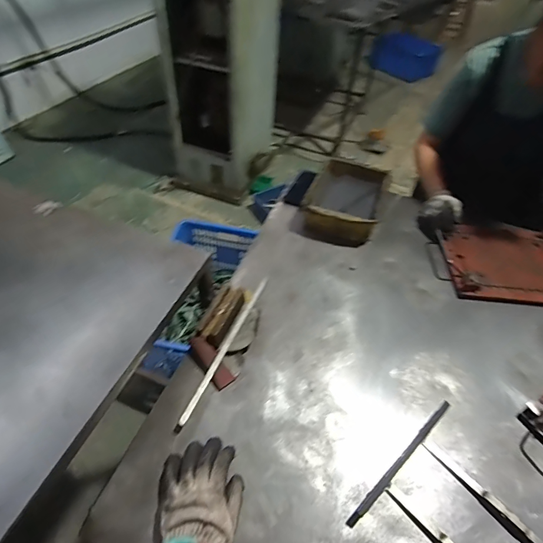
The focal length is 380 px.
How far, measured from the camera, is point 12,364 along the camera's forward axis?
0.53 m

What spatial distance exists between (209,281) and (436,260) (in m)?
0.54

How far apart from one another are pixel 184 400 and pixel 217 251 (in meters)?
1.01

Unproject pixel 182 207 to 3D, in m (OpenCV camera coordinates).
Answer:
(-0.482, -0.348, 2.040)

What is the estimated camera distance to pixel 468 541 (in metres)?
0.53

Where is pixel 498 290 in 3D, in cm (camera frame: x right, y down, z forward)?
(50.2, 4.2, 83.5)

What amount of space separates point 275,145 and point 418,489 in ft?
6.95

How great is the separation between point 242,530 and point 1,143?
8.315ft

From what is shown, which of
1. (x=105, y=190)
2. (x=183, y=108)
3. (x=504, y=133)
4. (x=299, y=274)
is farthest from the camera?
(x=105, y=190)

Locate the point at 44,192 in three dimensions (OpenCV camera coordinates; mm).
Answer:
(-1228, -425, 2044)

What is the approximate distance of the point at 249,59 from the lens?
168.5 cm

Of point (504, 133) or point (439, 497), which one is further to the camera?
point (504, 133)

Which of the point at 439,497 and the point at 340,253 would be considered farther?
the point at 340,253

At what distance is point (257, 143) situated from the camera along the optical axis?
6.689 feet

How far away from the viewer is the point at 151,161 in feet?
7.12

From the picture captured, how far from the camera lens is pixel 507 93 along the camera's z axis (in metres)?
0.96

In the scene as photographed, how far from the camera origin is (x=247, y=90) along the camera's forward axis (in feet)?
5.86

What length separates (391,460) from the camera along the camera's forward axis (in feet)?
1.94

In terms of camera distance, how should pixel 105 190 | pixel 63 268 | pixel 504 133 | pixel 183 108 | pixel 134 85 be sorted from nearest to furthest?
1. pixel 63 268
2. pixel 504 133
3. pixel 183 108
4. pixel 105 190
5. pixel 134 85

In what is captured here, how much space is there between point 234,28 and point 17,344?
1.51 meters

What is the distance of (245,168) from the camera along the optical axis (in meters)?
2.01

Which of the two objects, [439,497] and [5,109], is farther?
[5,109]

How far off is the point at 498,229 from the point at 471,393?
52.3 cm
